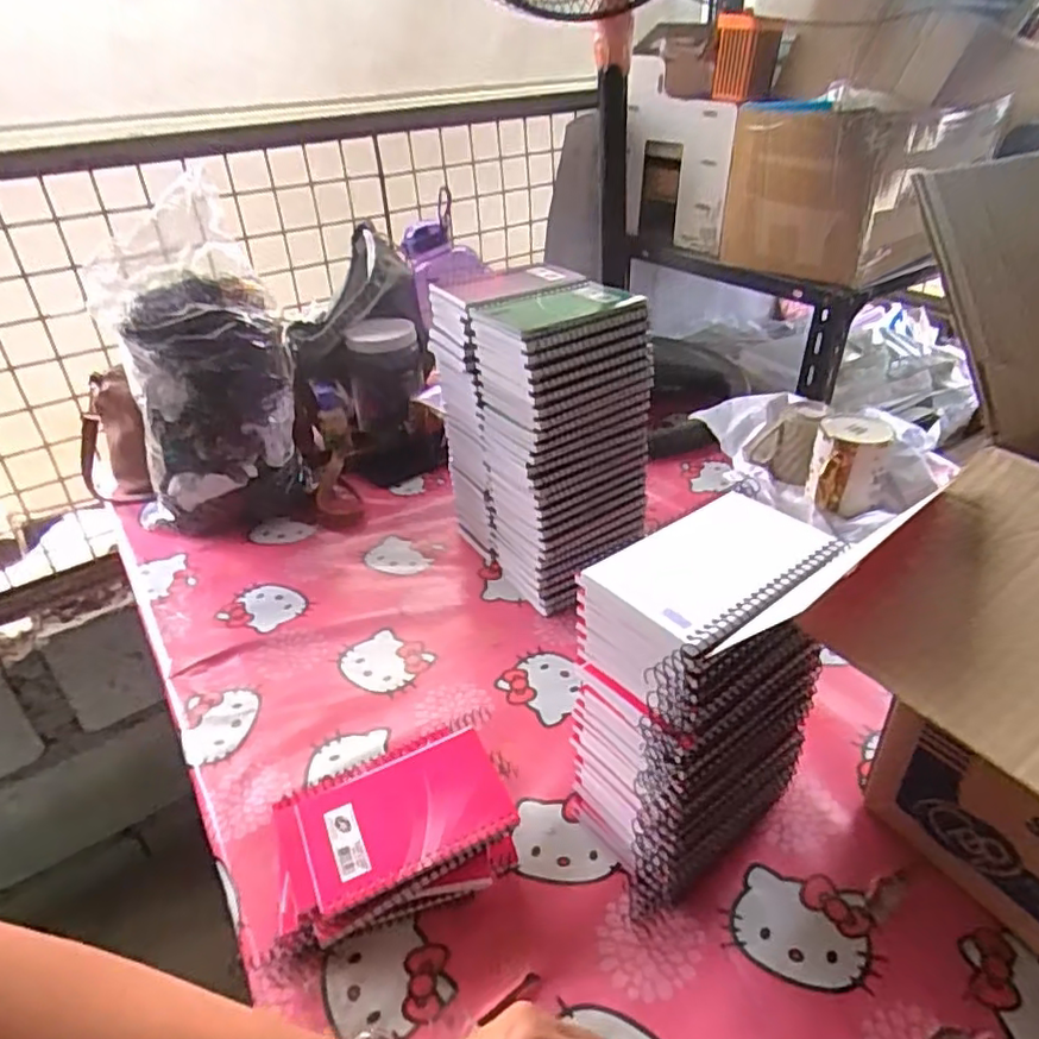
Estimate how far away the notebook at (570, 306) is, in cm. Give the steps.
Endpoints: (474, 323), (642, 297)
True span ≈ 14.8 cm
Span in the image = sqrt((642 - 474)^2 + (323 - 297)^2) = 170 px
Focal length ≈ 720 px
Depth = focal length * true span / span in the image = 720 * 14.8 / 170 = 62.7 cm
